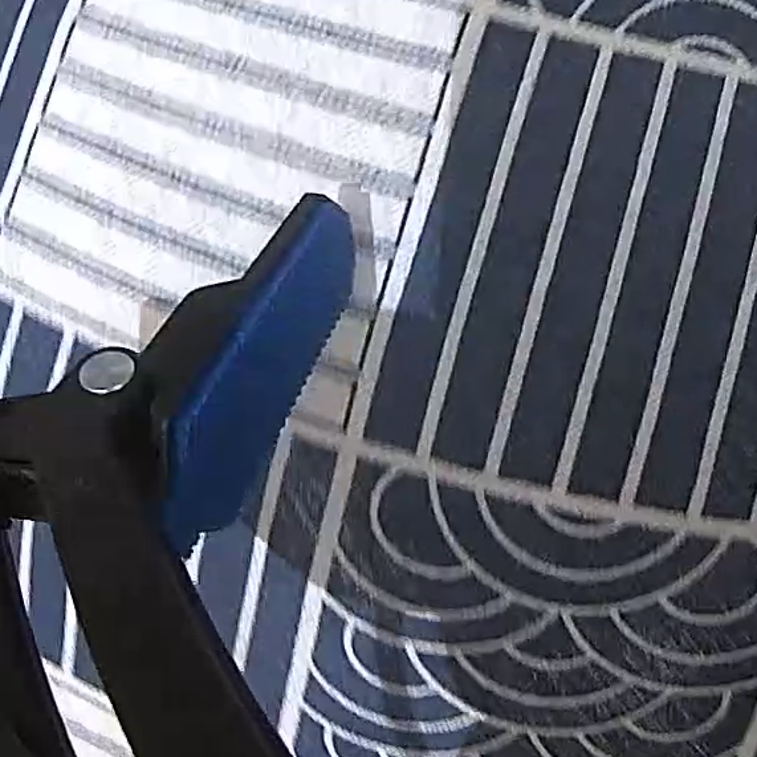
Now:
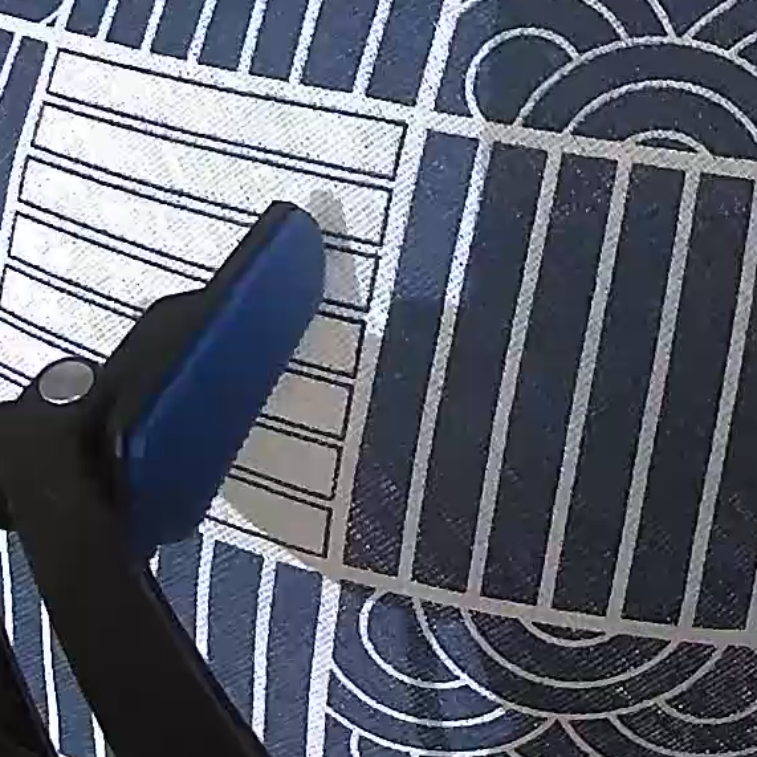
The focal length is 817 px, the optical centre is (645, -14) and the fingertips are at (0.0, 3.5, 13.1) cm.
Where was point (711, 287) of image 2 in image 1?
[741, 184]
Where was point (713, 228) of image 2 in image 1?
[747, 130]
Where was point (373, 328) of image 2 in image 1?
[420, 200]
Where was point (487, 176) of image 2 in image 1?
[542, 65]
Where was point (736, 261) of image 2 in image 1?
out of view
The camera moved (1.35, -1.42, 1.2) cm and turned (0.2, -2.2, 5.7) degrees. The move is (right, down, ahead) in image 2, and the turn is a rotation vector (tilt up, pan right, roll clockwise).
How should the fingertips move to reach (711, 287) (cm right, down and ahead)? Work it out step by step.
Match in image 1: (741, 184)
Lens distortion: too large to triangulate
Depth ≈ 11.4 cm
Right of the camera ≈ 1.0 cm
Down from the camera ≈ 4.4 cm
From the fingertips = (right, down, depth) − fingertips = (1.0, 4.4, 11.4) − (0.0, 3.5, 13.1) = (1.0, 0.9, -1.7) cm
Would the fingertips close on that exact spot? yes
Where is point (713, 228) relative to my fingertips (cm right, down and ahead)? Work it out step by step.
Match in image 1: (747, 130)
Lens distortion: small
With the camera's turn undone = (747, 130) rotated by (-0.2, 2.2, -5.7) degrees = (793, 121)
Shift in y = 121 − 228 = -107 px
Pixels from centre = 121 − (-14) = 135 px
Depth = (focal length × move down − pixels from centre × move ahead) / shift = (817 × (-1.42) − 135 × 1.2) / (-107) = (-1160.14 − 162) / (-107) = -1322.14 / (-107) = 12.4 cm
Right of the camera ≈ 1.1 cm
Down from the camera ≈ 3.8 cm
From the fingertips = (right, down, depth) − fingertips = (1.1, 3.8, 12.4) − (0.0, 3.5, 13.1) = (1.1, 0.3, -0.7) cm
Would the fingertips close on that exact spot? yes
